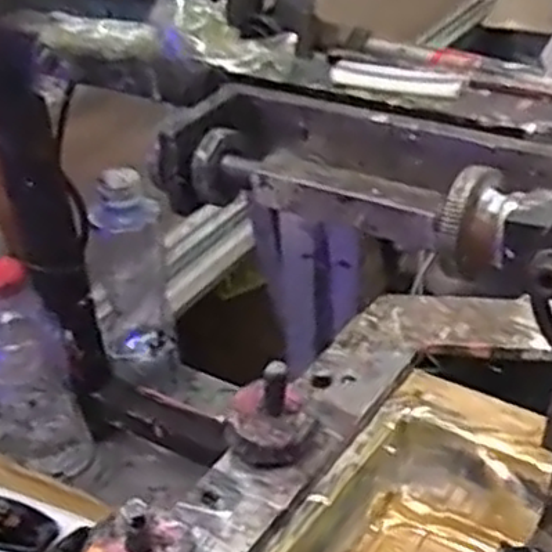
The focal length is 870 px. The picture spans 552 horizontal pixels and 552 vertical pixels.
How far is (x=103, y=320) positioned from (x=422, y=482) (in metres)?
0.48

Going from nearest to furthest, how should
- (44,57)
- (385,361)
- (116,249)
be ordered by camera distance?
(385,361)
(44,57)
(116,249)

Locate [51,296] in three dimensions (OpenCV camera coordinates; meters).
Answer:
(-0.180, 0.018, 0.705)

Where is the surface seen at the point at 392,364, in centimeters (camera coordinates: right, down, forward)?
(4.4, 3.4, 33.1)

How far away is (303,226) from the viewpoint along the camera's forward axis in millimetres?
486

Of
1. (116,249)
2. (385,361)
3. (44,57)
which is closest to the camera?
(385,361)

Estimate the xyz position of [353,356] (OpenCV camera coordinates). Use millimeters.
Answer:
(30, 31, 336)

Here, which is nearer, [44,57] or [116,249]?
[44,57]

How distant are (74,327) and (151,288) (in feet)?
0.24

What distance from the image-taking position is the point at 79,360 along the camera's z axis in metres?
0.74

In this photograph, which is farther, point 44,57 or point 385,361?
point 44,57

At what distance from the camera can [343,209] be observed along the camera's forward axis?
1.342 ft

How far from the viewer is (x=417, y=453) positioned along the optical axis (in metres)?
0.32

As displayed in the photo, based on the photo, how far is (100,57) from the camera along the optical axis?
20.82 inches

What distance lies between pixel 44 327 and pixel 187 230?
1.550 ft

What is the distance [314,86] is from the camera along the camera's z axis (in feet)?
1.52

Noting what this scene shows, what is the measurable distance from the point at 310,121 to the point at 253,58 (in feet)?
0.18

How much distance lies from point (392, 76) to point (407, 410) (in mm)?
197

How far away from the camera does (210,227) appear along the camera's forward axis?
115.8 centimetres

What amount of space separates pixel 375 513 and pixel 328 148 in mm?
212

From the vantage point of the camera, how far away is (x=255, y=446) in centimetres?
28.3

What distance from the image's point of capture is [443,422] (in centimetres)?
31.0
